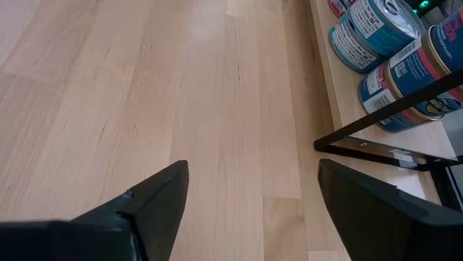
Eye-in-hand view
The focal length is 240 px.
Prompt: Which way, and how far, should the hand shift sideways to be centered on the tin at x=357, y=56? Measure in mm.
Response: 140 right

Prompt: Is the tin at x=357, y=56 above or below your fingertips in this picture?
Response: above

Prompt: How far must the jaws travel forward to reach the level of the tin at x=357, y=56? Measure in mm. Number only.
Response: 197

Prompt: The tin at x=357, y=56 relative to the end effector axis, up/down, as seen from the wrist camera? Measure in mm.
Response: 39 up

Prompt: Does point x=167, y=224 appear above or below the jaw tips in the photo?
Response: below

